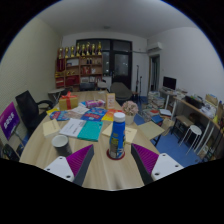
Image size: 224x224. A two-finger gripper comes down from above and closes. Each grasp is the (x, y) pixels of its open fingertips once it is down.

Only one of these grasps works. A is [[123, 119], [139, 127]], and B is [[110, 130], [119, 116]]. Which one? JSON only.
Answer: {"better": "B", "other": "finger_hits_object"}

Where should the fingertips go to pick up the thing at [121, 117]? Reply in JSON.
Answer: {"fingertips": [[109, 124], [128, 126]]}

